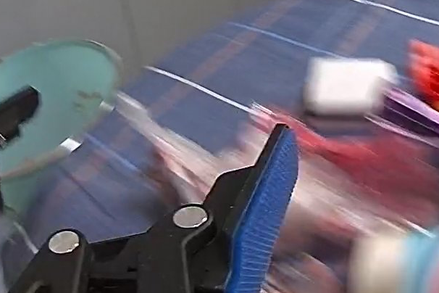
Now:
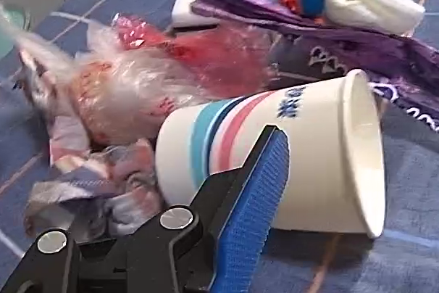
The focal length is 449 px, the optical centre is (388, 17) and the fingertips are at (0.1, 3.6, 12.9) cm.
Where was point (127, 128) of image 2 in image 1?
[301, 247]
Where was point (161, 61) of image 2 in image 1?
[317, 166]
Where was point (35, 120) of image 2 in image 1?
[158, 208]
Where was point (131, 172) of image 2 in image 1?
out of view
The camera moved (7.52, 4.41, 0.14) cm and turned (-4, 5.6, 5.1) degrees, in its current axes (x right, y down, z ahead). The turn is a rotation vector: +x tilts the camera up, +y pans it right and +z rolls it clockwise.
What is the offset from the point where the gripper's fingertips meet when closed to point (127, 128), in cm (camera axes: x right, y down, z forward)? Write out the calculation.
Same point in image 1: (301, 247)
Lens distortion: too large to triangulate
Depth by eye ≈ 19.8 cm
Right of the camera ≈ -13.5 cm
Down from the camera ≈ 5.7 cm
Offset = (right, down, depth) - fingertips = (-13.5, 5.7, 19.8) - (0.1, 3.6, 12.9) = (-13.6, 2.1, 6.9) cm
Is that point where the fingertips would close? no
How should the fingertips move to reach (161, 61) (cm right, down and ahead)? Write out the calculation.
Same point in image 1: (317, 166)
Lens distortion: too large to triangulate
Depth by eye ≈ 21.4 cm
Right of the camera ≈ -12.0 cm
Down from the camera ≈ 2.3 cm
Offset = (right, down, depth) - fingertips = (-12.0, 2.3, 21.4) - (0.1, 3.6, 12.9) = (-12.1, -1.3, 8.5) cm
Is that point where the fingertips would close? no
